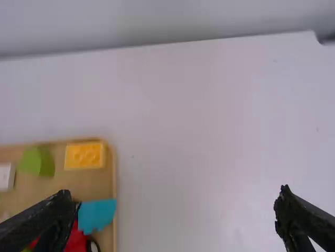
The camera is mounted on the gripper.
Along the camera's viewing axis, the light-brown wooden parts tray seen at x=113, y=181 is 27 cm out.
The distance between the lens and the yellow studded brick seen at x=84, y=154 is 27 cm.
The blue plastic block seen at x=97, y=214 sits 23 cm from the camera.
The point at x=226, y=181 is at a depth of 27 cm.
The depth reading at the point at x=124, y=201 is 27 cm.
